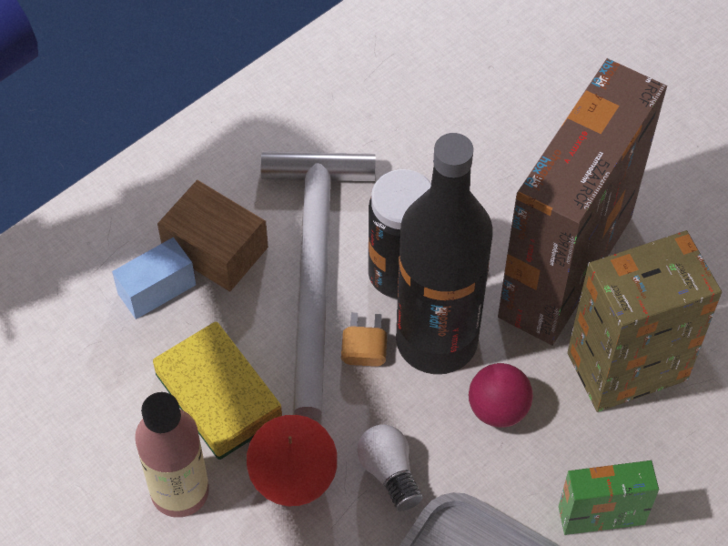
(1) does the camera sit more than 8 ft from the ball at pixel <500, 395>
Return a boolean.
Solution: False
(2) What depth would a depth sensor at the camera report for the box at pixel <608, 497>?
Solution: About 4.3 ft.
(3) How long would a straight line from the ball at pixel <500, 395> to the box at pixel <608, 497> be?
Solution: About 0.4 ft.
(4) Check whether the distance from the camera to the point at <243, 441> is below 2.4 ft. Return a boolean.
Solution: False
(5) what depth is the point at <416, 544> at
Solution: About 4.5 ft.
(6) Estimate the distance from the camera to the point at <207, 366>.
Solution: About 4.7 ft.
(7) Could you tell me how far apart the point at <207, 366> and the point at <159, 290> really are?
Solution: About 0.3 ft.
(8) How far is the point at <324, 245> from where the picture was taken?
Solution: About 5.0 ft.
